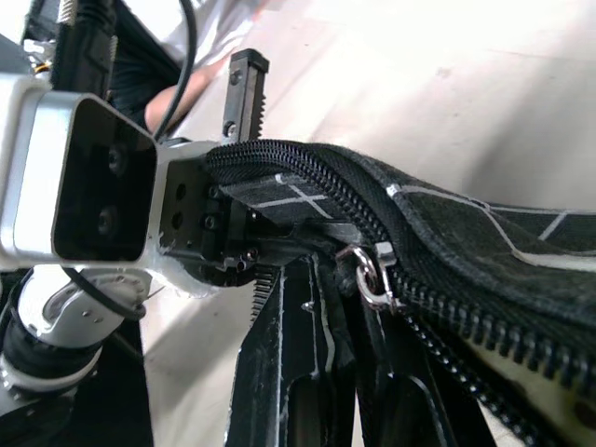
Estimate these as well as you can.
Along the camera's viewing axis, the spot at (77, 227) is 0.088 m out.
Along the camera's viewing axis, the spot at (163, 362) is 0.309 m out.
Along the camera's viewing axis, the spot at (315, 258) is 0.085 m out.
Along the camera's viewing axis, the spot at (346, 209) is 0.073 m out.
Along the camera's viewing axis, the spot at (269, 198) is 0.104 m out.
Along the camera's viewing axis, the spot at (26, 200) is 0.081 m out.
